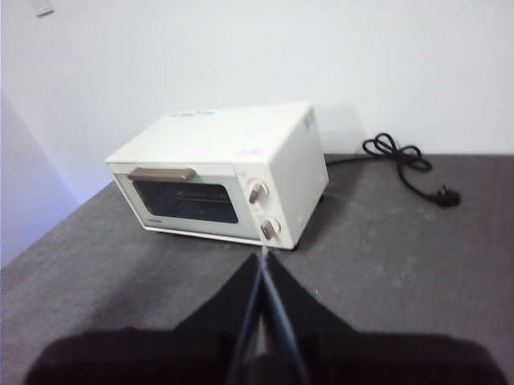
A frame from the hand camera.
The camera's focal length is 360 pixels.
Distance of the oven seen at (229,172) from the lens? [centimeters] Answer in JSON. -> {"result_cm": 56.5}
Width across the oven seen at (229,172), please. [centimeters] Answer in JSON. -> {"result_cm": 26.6}
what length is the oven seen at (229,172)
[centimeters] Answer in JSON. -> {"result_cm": 41.7}
